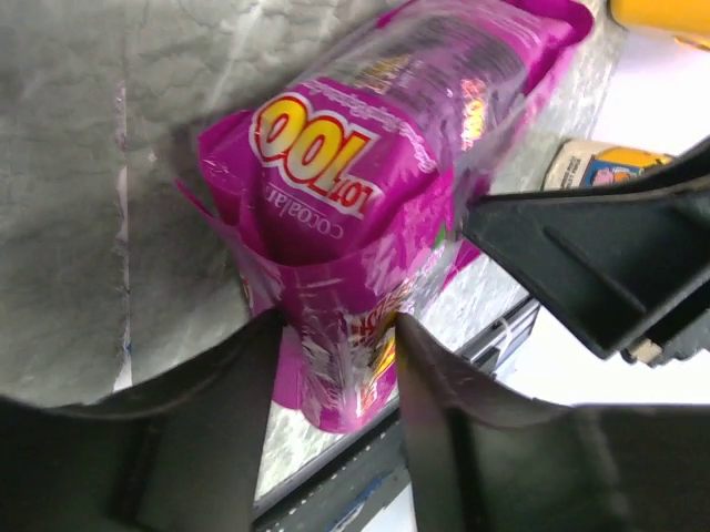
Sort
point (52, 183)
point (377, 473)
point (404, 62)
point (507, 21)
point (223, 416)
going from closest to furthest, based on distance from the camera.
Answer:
point (223, 416) → point (52, 183) → point (404, 62) → point (507, 21) → point (377, 473)

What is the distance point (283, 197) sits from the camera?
11.7 cm

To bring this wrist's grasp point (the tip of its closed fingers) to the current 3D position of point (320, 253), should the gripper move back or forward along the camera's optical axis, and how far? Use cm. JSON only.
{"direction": "back", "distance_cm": 3.5}

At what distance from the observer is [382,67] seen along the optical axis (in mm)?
130

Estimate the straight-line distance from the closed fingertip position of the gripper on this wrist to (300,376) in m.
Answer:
0.025

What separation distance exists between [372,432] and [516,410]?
30.3cm

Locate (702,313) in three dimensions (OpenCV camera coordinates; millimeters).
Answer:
(130, 17, 160)

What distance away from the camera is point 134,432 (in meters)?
0.053

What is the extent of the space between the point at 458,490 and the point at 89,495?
4.8cm

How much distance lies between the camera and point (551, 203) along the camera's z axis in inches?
6.91

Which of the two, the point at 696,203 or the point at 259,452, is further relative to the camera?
the point at 696,203

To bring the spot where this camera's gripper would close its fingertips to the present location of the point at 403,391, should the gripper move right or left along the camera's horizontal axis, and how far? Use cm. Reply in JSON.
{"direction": "right", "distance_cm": 2.1}

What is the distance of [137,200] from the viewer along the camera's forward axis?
128 mm

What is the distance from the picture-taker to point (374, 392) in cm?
15.7

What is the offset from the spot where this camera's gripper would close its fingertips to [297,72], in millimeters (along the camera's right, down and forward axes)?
(-14, -89, 7)

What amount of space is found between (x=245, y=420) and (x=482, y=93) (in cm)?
11.8

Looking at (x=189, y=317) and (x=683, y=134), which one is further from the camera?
(x=683, y=134)

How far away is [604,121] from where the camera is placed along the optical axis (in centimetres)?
57.9

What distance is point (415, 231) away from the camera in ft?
0.409

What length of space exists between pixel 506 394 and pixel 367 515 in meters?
0.377

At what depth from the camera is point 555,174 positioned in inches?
17.65

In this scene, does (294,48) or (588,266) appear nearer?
(294,48)

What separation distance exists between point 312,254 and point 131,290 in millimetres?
64

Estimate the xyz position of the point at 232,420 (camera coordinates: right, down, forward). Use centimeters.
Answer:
(-2.6, 3.3, 9.4)

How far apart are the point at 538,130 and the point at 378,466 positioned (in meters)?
0.330

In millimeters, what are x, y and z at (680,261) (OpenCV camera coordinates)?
(120, -3, 158)

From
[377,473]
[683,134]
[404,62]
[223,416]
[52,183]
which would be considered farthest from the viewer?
[683,134]
